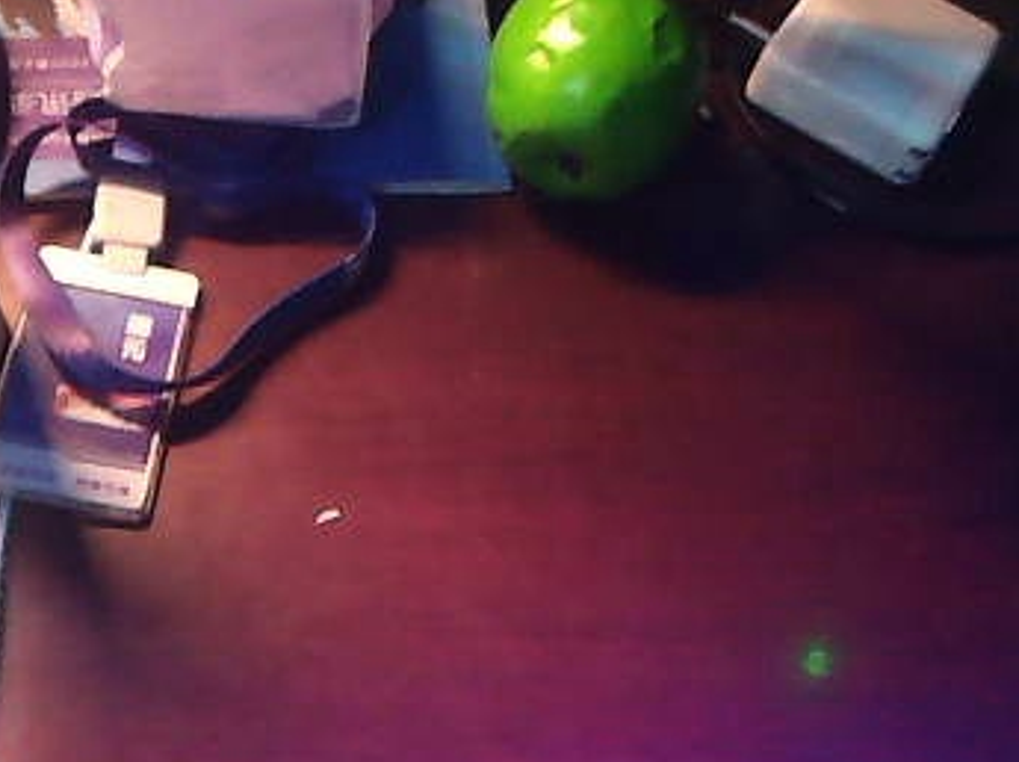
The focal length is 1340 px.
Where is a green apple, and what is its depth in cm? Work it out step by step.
Location: (592, 90)
Edges: (488, 81), (701, 81)
Size in pixels = 701 - 488 = 213 px
Physical size ≈ 7.8 cm
Depth = focal length · physical size / size in pixels = 1340 · 7.8 / 213 = 49.1 cm
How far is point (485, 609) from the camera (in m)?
0.457
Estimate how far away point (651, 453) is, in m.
0.490
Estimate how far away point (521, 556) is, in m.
0.467
